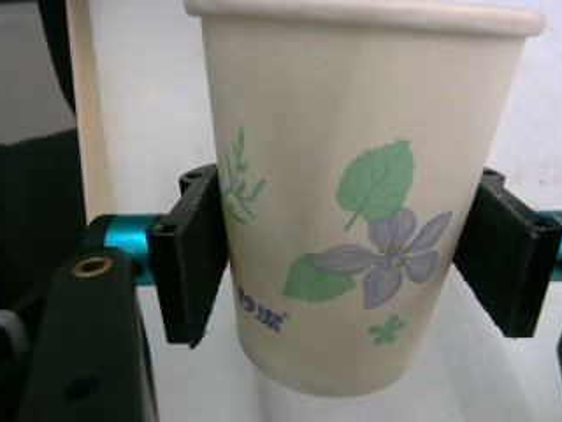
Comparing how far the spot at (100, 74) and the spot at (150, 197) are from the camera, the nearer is the spot at (150, 197).
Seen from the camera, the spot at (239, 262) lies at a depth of 8.9 centimetres.
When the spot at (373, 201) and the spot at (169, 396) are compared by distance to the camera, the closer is the spot at (373, 201).
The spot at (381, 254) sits 7.3 centimetres from the camera.
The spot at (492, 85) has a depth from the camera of 6.2 centimetres.
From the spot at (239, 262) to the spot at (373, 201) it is 3.7 centimetres.
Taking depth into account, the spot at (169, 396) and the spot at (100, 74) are 18.3 centimetres apart.
